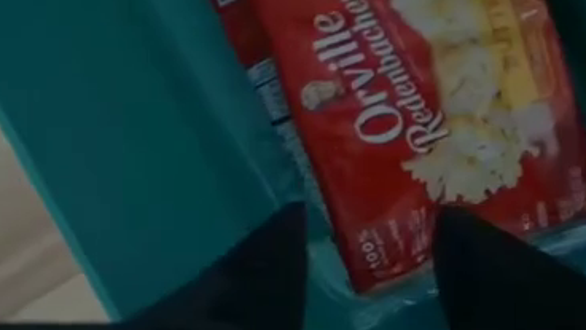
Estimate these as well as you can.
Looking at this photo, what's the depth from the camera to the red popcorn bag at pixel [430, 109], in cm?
approx. 17.4 centimeters
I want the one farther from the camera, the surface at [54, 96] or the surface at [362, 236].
the surface at [362, 236]
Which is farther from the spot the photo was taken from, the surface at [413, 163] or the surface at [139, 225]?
the surface at [413, 163]
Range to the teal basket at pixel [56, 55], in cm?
approx. 15.5 centimeters
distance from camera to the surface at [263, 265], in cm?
approx. 7.5 centimeters
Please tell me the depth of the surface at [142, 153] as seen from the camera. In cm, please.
approx. 17.1 centimeters
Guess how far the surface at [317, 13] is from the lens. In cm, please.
approx. 17.6 centimeters
